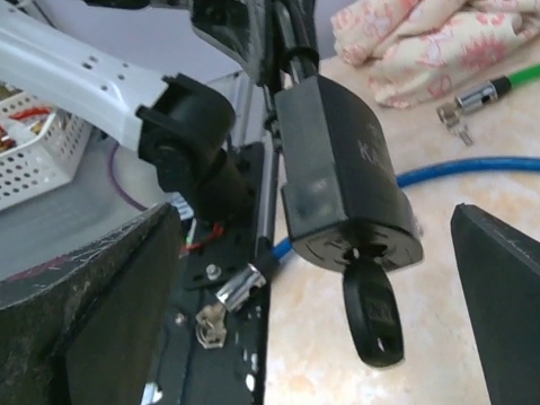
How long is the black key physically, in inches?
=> close to 1.1 inches
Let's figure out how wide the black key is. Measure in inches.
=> It's about 0.5 inches across.
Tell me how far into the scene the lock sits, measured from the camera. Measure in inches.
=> Estimated at 5.1 inches.
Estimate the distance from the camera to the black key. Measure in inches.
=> I'd estimate 5.0 inches.
